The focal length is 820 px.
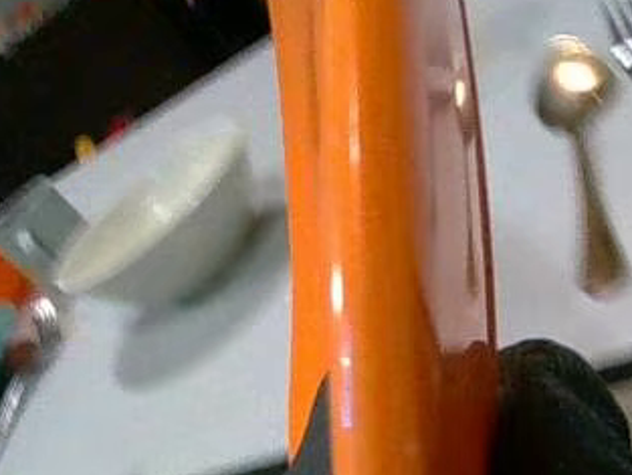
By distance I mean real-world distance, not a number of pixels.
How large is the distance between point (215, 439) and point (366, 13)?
358mm

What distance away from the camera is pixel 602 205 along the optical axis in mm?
327

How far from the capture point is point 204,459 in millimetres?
388

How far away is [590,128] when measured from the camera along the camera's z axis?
0.372m

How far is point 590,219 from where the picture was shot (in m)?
0.324

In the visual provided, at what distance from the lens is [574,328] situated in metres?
0.290

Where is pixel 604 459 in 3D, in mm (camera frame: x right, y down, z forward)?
(25, 19, 67)

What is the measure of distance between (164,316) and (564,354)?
47.3cm

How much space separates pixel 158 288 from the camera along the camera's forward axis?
521mm

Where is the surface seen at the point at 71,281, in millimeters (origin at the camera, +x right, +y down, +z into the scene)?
(-154, 30, 535)

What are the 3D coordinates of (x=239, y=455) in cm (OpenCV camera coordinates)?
(-3.4, 10.0, 37.0)

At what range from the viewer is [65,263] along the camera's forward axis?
1.842 feet

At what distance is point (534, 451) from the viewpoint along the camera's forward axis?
6.9 cm

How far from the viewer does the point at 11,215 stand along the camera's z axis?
0.767 m
